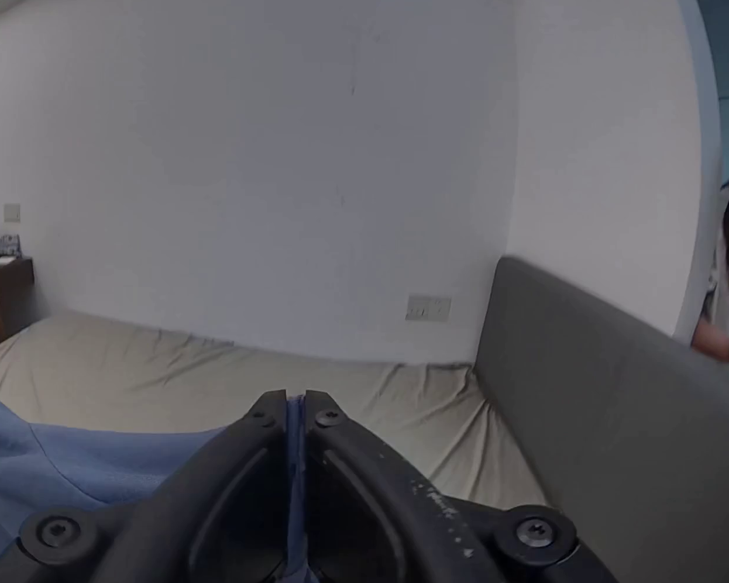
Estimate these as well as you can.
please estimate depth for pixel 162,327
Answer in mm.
about 1288 mm
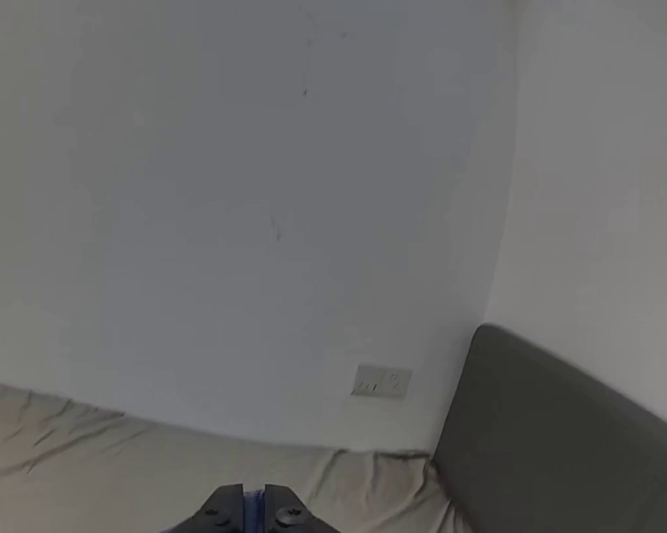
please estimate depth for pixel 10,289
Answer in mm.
about 860 mm
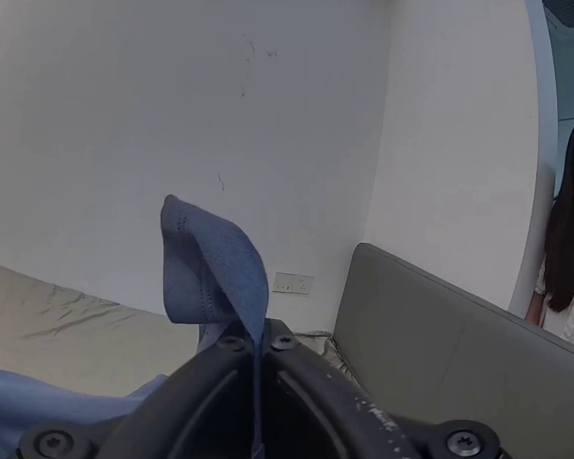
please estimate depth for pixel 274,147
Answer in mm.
about 1205 mm
